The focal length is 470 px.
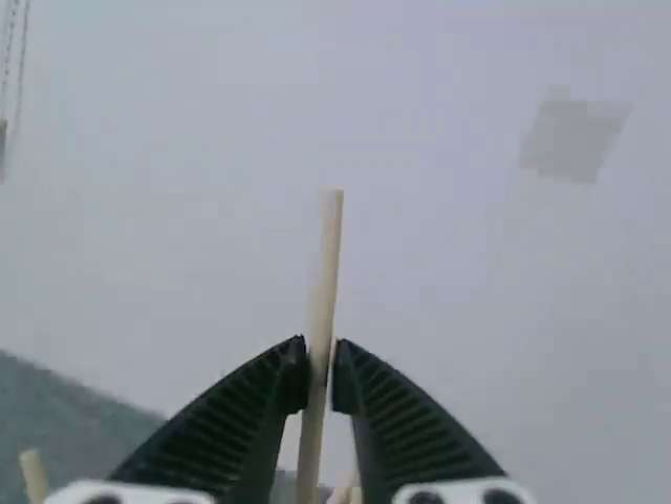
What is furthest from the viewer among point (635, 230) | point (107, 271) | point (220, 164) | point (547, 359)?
point (107, 271)

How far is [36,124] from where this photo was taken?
483 millimetres

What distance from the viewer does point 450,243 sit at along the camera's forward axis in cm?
37.8

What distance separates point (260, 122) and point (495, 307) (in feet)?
0.827

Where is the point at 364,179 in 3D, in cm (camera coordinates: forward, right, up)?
(39.3, 1.5, 6.1)

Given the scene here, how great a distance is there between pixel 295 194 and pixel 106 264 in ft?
0.713

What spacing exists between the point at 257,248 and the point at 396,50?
8.03 inches

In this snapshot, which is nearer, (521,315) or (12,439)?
(521,315)

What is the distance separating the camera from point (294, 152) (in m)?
0.409

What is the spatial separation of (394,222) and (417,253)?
32 mm

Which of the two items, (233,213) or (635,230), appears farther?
(233,213)

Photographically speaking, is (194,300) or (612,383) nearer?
(612,383)

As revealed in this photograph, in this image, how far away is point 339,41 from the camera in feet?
1.264

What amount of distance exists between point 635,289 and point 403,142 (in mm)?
202

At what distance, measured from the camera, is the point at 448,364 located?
393mm

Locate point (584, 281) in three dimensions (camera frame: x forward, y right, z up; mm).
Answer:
(352, 177, -22)

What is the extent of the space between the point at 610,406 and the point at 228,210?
1.160 feet

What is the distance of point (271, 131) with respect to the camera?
0.413 m

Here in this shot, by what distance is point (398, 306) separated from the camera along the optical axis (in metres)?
0.398

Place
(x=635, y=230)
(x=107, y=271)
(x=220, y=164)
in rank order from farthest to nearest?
(x=107, y=271)
(x=220, y=164)
(x=635, y=230)

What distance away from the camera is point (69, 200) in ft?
1.583

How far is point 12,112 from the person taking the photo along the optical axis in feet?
1.614

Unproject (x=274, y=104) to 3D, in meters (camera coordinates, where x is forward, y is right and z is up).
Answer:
(0.409, -0.062, 0.127)
